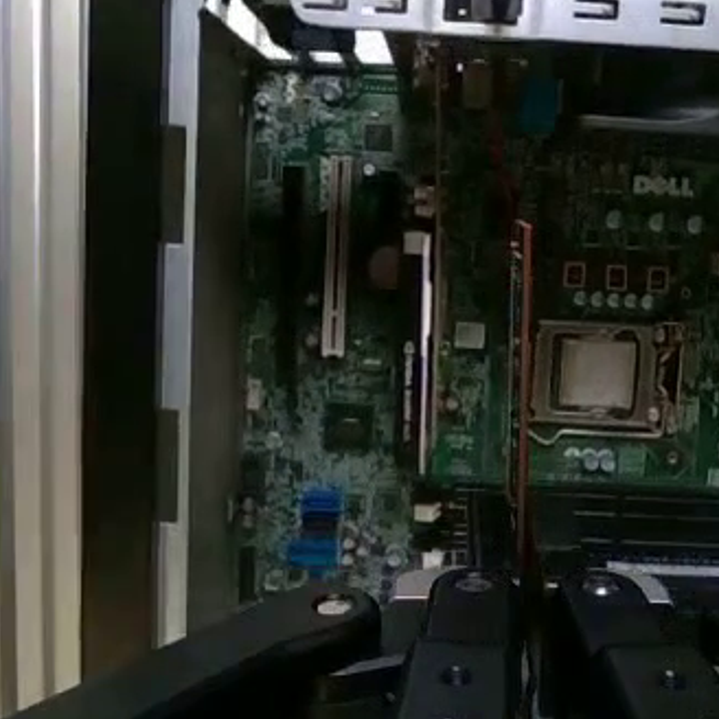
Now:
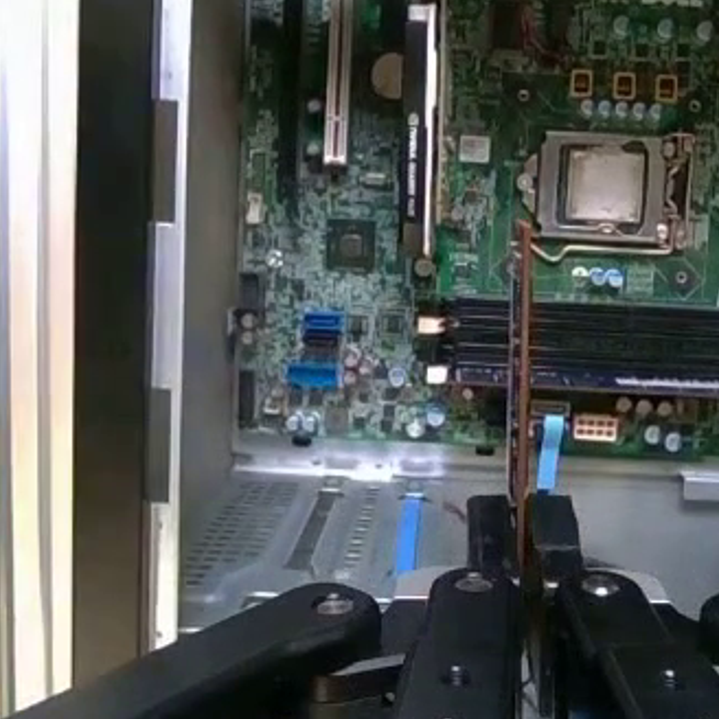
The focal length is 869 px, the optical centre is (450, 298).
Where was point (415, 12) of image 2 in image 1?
[410, 241]
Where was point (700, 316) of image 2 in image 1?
[690, 499]
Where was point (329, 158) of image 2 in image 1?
[328, 351]
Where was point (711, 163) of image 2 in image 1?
[701, 347]
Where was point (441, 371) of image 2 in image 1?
[437, 556]
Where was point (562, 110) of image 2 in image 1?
[555, 299]
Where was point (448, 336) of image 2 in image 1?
[444, 521]
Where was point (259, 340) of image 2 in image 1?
[259, 519]
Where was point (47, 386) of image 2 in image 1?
[51, 558]
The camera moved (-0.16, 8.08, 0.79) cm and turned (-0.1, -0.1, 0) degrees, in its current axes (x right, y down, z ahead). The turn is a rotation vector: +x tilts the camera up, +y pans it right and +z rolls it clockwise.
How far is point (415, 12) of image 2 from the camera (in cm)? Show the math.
Match in image 1: (410, 241)
Lens distortion: small
Corrected for the turn = (410, 241) rotated by (0.1, 0.1, 0) degrees = (412, 239)
Parallax in y = 239 - 12 = 227 px
Pixels from centre = 239 - 298 = -59 px
Depth = (focal length · move down - pixels from centre · move ahead) / parallax = (869 · 8.08 - (-59) · 0.79) / 227 = (7021.52 - (-46.61)) / 227 = 7068.13 / 227 = 31.1 cm
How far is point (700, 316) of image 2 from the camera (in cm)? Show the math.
Match in image 1: (690, 499)
Lens distortion: small
Corrected for the turn = (690, 499) rotated by (0.1, 0.1, 0) degrees = (692, 497)
Parallax in y = 497 - 316 = 181 px
Pixels from centre = 497 - 298 = 199 px
Depth = (focal length · move down - pixels from centre · move ahead) / parallax = (869 · 8.08 - 199 · 0.79) / 181 = (7021.52 - 157.21) / 181 = 6864.31 / 181 = 37.9 cm
